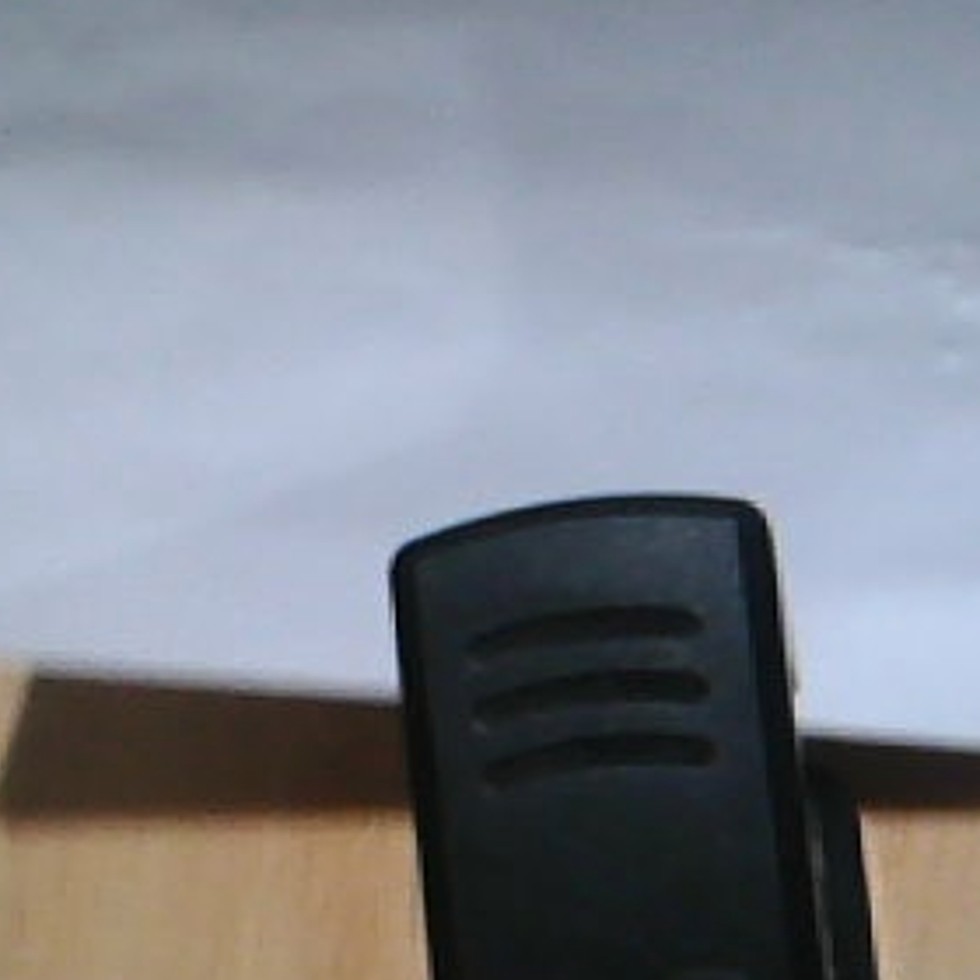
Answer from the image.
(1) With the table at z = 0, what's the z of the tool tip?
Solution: about 3.4 inches
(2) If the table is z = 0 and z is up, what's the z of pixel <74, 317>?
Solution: about 0.7 inches
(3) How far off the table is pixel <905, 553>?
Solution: about 0.0 inches
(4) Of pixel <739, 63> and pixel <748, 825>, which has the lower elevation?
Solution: pixel <739, 63>
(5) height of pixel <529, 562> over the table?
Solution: about 3.2 inches
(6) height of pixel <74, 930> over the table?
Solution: about 0.0 inches
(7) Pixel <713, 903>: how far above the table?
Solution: about 3.0 inches
